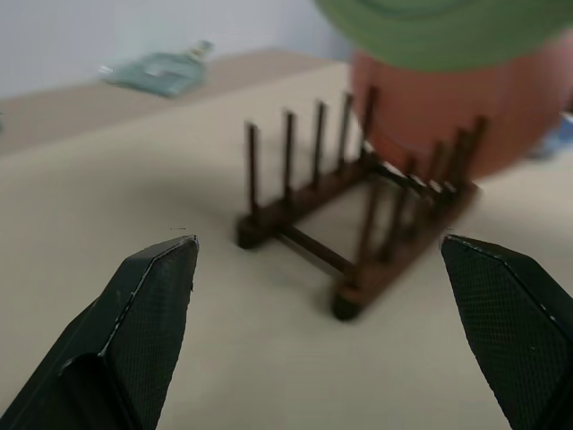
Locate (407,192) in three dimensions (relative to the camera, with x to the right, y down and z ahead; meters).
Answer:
(0.075, -0.015, 0.218)

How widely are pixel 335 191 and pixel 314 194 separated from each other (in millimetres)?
29

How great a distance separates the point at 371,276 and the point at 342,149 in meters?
0.146

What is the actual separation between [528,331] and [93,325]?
0.259 ft

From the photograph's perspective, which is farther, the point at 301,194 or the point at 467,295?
the point at 301,194

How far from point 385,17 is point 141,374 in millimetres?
213

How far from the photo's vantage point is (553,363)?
0.060 m

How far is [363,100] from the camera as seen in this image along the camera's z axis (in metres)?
0.345

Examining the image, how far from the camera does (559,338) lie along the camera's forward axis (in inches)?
2.33

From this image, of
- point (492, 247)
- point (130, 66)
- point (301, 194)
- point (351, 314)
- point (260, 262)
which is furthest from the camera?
point (130, 66)

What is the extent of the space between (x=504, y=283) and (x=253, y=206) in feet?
0.684

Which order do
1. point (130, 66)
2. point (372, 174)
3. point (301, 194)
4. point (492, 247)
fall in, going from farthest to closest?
point (130, 66) → point (372, 174) → point (301, 194) → point (492, 247)

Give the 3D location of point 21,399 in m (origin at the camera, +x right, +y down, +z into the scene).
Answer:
(-0.040, 0.028, 0.052)

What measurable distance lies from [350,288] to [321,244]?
0.170 ft

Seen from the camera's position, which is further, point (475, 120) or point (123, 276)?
point (475, 120)

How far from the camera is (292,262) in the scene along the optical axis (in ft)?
0.873

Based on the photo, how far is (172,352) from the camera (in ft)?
0.268

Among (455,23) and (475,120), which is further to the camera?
(475,120)

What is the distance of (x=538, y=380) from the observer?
64 millimetres

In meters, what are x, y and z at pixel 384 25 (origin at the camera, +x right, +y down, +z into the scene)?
(0.056, -0.110, 0.202)

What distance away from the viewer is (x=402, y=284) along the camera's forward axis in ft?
0.833

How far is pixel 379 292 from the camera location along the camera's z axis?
23.7cm

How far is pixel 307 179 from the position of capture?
1.193 ft
